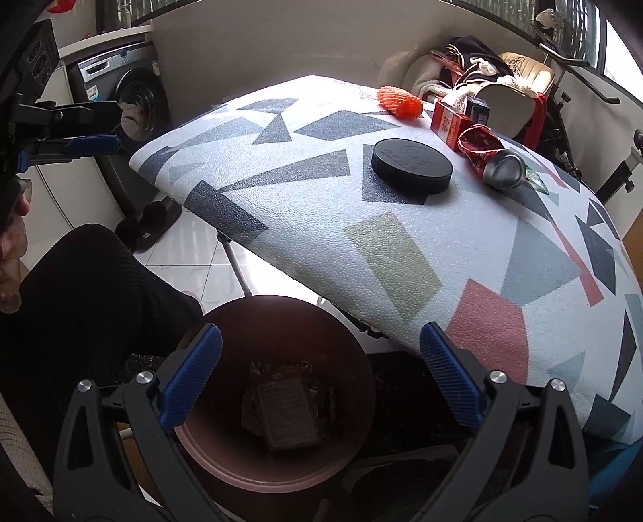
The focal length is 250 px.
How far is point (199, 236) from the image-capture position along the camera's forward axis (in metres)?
0.873

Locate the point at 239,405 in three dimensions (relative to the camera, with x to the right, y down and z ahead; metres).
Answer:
(-0.157, 0.284, 0.396)

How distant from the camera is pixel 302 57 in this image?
36.69 inches

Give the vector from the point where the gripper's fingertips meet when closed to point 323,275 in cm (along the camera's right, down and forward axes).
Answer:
(0.0, -2.4, 4.5)

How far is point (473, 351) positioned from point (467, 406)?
0.083 meters

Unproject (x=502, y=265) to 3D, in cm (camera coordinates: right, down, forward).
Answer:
(15.5, 0.7, 17.1)

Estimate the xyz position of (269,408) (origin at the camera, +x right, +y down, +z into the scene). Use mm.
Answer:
(-97, 282, 393)

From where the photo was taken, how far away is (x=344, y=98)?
45.3cm

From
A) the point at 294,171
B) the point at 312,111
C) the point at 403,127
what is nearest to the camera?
the point at 294,171

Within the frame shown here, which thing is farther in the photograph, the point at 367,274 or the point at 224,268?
the point at 224,268

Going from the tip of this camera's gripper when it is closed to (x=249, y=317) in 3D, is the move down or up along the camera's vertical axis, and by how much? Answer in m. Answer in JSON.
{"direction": "down", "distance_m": 0.051}

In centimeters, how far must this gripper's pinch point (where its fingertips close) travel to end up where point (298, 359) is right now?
34.4

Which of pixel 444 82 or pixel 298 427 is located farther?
pixel 444 82

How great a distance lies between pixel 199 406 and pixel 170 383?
301 millimetres

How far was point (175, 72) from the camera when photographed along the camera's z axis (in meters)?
0.870

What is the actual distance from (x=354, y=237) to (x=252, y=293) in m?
0.603

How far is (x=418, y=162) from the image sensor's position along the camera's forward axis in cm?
23.3

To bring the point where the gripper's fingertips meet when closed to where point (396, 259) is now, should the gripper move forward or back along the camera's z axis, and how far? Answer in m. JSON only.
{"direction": "forward", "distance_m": 0.046}

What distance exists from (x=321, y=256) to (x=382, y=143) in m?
0.167

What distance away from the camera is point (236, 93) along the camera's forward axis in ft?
3.446

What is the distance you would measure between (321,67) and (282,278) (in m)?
1.059

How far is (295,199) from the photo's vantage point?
0.718 ft

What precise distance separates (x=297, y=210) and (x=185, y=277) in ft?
2.351

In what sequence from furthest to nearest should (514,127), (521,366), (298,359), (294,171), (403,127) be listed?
1. (514,127)
2. (298,359)
3. (403,127)
4. (294,171)
5. (521,366)

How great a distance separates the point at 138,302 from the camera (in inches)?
10.90

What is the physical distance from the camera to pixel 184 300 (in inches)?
17.92

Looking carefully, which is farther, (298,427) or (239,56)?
(239,56)
